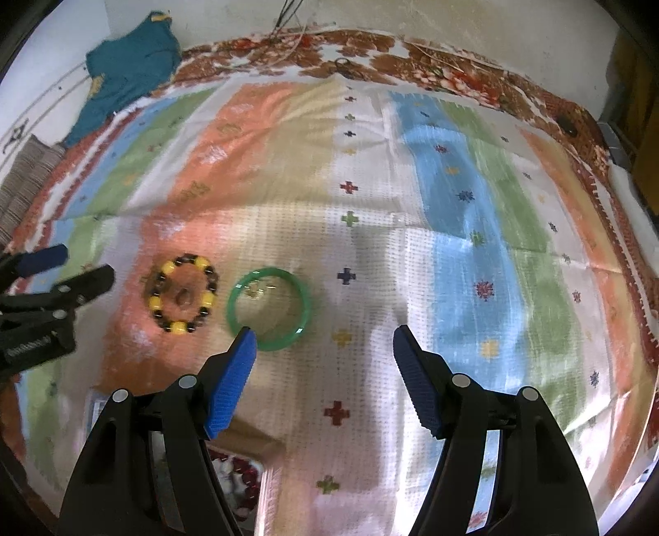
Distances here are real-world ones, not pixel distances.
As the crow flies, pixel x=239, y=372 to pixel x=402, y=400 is 13 centimetres.
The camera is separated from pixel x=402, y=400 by 17 centimetres.
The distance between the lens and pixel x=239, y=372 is 9 centimetres.
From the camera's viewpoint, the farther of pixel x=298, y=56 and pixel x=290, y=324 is pixel x=298, y=56.
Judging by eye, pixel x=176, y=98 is 42 centimetres from the camera.
